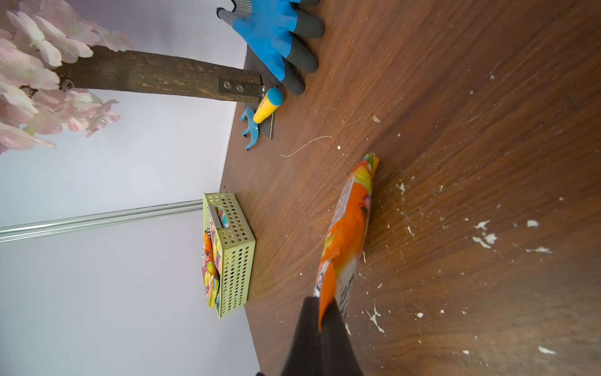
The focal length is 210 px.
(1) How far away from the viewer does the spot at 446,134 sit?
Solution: Around 159mm.
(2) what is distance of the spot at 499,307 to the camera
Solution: I'd say 144mm.
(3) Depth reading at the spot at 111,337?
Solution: The spot at 111,337 sits about 599mm away.
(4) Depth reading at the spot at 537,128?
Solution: 120mm from the camera.
